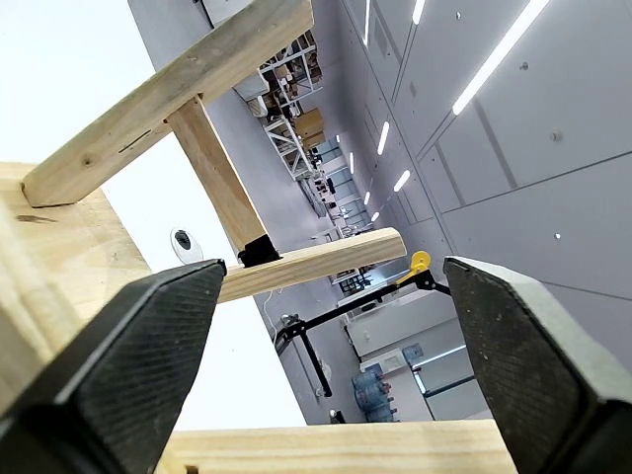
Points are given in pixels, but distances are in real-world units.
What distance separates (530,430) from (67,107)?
15.05 inches

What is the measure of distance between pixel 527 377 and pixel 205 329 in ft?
0.273

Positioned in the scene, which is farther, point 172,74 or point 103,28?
point 103,28

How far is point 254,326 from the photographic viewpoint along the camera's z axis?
1.476 feet

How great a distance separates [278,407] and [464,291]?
40.5 cm

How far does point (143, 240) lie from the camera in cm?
29.4

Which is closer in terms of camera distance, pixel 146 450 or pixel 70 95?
pixel 146 450

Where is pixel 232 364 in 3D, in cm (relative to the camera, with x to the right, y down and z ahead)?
(-11.2, 13.4, 35.3)

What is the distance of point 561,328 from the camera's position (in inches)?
2.24

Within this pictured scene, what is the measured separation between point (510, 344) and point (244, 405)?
0.346 m

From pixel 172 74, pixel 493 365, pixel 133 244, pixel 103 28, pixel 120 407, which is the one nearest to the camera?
pixel 120 407

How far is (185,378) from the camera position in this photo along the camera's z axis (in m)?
0.078

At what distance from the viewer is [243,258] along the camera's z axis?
200 millimetres

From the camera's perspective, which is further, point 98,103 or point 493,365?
point 98,103

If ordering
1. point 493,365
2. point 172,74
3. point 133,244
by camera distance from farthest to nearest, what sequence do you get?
point 133,244, point 172,74, point 493,365

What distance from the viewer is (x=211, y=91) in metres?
0.194

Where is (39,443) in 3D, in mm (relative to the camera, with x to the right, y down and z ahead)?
(-41, 28, 42)

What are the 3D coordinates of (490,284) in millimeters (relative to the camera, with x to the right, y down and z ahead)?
(40, 8, 74)

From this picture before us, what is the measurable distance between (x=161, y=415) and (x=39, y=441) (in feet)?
0.089

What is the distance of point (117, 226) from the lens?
0.244m

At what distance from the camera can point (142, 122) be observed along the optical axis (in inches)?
7.20

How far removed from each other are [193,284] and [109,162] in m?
0.169

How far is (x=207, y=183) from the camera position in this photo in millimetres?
203
